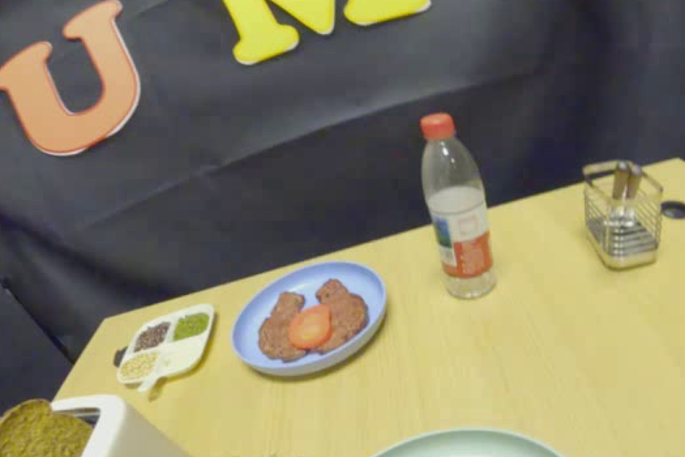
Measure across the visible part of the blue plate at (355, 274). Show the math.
Physical span ~ 21.3 cm
Opposite edges: (238, 355), (382, 283)
Apparent span = sqrt((382 - 238)**2 + (355 - 283)**2) = 161 px
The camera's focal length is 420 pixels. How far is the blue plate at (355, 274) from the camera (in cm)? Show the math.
Distance = focal length * physical span / apparent span = 420 * 21.3 / 161 = 55.6 cm
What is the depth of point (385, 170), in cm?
72.9
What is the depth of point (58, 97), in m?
0.665
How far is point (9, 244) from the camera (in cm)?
80.2
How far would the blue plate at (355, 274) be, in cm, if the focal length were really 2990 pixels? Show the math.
Distance = focal length * physical span / apparent span = 2990 * 21.3 / 161 = 395.6 cm
